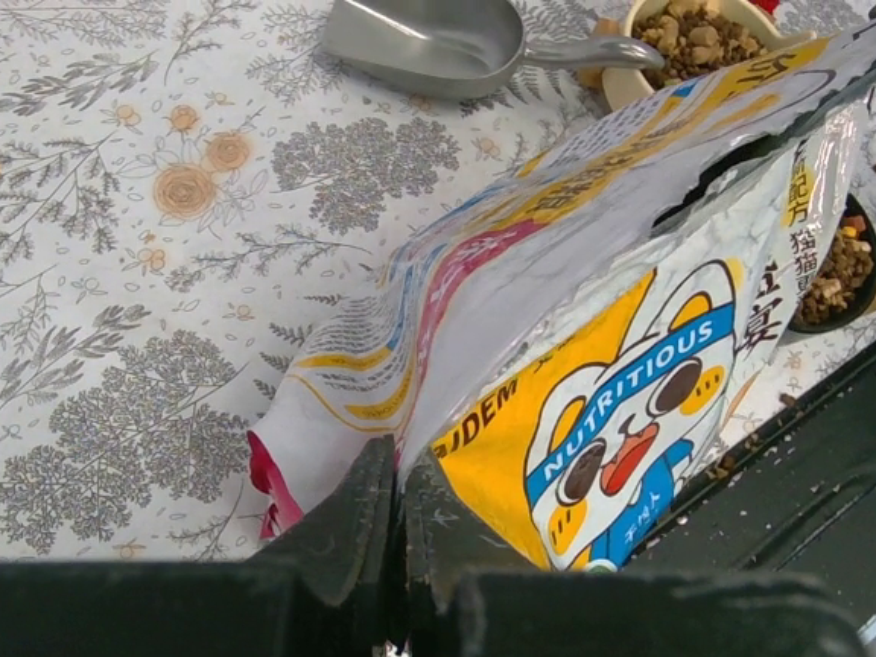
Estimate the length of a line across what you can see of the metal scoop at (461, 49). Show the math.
Actual span ≈ 22.4 cm
Opposite edges: (324, 49), (653, 49)
Apparent span = 653 - 324 = 329 px
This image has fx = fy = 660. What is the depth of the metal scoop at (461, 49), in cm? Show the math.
Depth = focal length · actual span / apparent span = 660 · 22.4 / 329 = 44.9 cm
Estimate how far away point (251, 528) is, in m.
0.378
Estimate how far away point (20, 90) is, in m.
0.432
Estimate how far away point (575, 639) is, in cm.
3.2
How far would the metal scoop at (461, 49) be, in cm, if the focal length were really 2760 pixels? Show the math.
Depth = focal length · actual span / apparent span = 2760 · 22.4 / 329 = 187.9 cm
